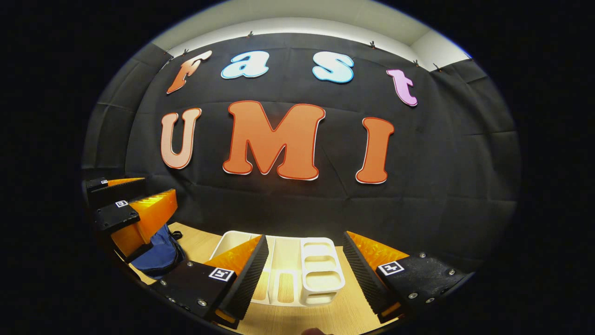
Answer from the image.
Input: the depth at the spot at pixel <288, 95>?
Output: 49.1cm.
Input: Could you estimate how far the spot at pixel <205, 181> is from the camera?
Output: 53.5cm.
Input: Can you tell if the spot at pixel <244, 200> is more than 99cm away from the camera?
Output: No.
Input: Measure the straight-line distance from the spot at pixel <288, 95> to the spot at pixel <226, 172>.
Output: 41.1cm.
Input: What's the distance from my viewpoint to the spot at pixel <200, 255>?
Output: 41.6cm.
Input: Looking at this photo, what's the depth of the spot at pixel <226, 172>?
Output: 52.9cm.
